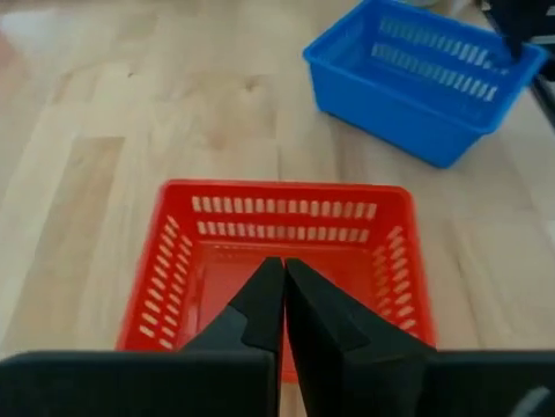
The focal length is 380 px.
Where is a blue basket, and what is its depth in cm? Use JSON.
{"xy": [419, 77], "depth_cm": 35.3}
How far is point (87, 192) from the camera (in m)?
0.31
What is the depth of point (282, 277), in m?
0.09
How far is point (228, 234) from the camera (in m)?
0.27
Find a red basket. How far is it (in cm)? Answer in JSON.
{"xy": [226, 224], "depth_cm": 26.2}
